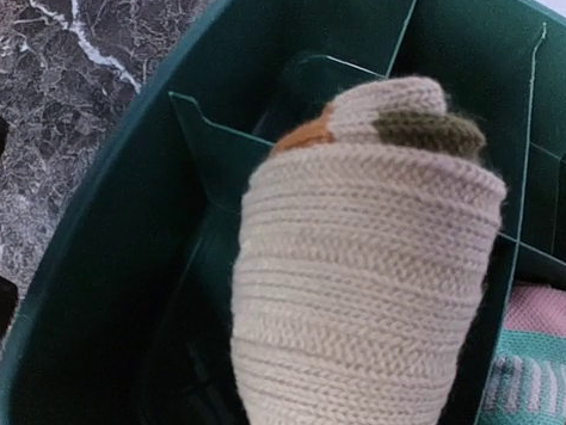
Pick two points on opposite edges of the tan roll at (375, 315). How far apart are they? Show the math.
True size ~ 3.6 cm
Edges: (233, 279), (465, 339)
Size in the image = sqrt((465 - 233)**2 + (339 - 279)**2) = 240 px
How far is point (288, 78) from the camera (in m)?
0.20
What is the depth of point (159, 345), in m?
0.16
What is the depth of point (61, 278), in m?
0.09
